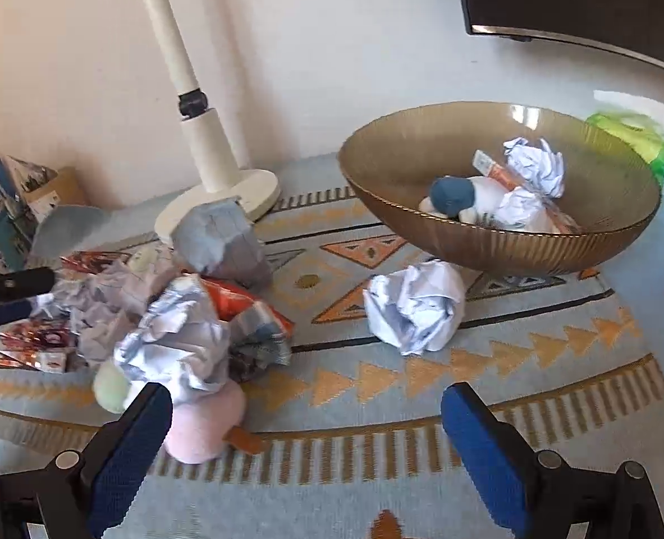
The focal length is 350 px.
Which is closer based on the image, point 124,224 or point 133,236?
point 133,236

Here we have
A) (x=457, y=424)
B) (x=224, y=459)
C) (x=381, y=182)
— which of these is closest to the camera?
(x=457, y=424)

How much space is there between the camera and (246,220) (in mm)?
233

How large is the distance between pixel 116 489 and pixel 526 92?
0.556 m

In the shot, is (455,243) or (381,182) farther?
(381,182)

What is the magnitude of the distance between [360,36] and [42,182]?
0.519 m

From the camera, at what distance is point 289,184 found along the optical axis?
41.5cm

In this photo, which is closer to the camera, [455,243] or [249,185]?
[455,243]

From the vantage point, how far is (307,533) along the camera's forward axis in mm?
124

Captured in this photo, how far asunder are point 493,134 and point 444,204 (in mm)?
158

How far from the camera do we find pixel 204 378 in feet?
0.474

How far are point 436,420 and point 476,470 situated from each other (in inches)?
3.35

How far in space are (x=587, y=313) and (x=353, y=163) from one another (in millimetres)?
215

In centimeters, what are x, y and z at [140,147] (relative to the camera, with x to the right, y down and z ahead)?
(-28.3, -18.8, 44.0)

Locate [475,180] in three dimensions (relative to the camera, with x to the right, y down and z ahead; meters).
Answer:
(0.116, -0.072, 0.257)

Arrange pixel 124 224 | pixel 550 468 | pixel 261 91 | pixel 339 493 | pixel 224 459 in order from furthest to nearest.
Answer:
pixel 124 224, pixel 261 91, pixel 224 459, pixel 339 493, pixel 550 468

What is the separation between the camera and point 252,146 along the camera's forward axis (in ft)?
1.484

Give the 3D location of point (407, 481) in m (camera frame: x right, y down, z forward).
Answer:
(0.037, 0.098, 0.137)

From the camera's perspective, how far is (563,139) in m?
0.285

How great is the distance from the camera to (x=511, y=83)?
0.383 m

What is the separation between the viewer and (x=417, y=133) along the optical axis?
344mm

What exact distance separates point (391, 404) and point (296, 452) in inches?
2.21

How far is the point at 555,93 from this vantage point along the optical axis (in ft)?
1.247
